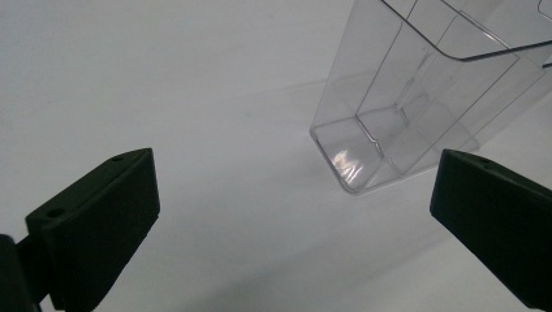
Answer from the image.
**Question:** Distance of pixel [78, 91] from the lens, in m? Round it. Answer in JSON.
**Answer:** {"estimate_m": 0.20}

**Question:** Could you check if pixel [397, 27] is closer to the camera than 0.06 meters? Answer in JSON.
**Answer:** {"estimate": false}

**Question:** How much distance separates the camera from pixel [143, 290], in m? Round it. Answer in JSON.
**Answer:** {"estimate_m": 0.13}

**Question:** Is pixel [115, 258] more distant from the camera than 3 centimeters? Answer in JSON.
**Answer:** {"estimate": true}

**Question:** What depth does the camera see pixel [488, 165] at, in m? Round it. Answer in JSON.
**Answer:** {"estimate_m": 0.08}

